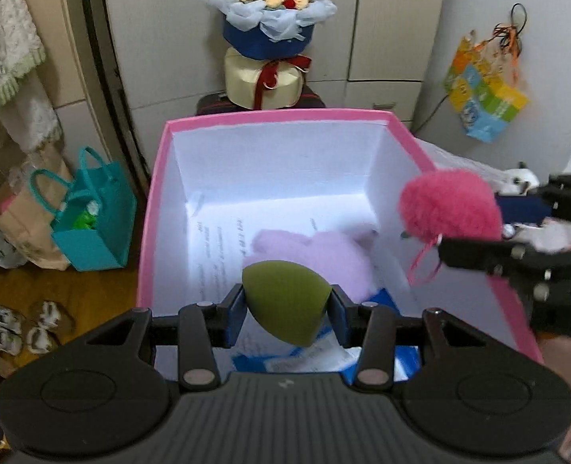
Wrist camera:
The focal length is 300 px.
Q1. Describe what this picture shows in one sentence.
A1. A black gripper is seen over an open white bin with a pink rim that holds a few items, with a teal bag on the floor nearby and more objects around it.

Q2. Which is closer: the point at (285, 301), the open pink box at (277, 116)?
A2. point at (285, 301)

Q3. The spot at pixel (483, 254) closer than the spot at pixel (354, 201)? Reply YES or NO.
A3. YES

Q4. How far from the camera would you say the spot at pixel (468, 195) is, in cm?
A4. 13.0

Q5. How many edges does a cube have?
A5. 12 edges

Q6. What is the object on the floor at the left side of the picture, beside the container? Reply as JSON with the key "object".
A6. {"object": "small teal bag with handles"}

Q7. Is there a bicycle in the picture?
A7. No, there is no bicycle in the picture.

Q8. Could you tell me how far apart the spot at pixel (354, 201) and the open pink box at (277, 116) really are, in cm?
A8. 13.2

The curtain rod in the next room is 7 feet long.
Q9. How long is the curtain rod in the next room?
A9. 7 feet

